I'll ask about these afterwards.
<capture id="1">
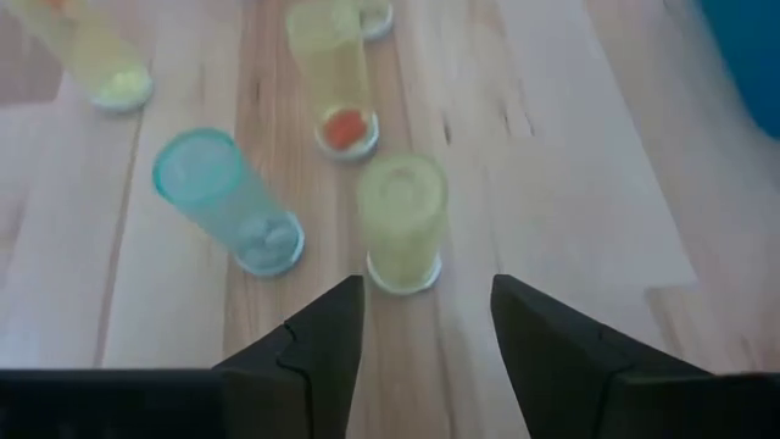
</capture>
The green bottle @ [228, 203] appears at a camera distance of 4.0 inches.
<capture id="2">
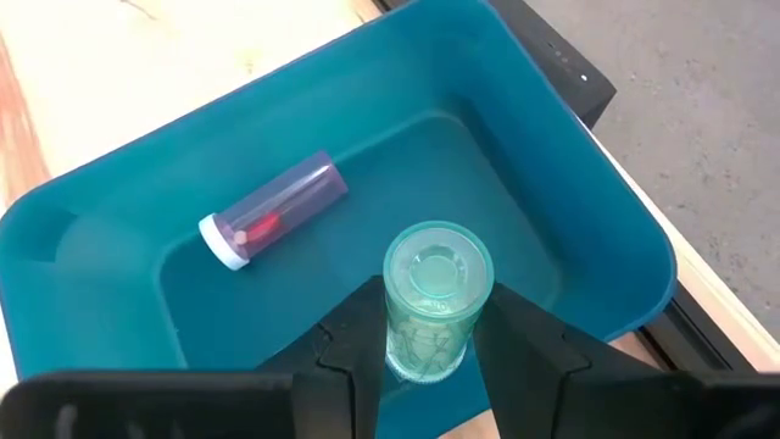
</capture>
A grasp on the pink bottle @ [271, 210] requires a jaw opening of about 0.9 inches.
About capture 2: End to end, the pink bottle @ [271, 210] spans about 2.5 inches.
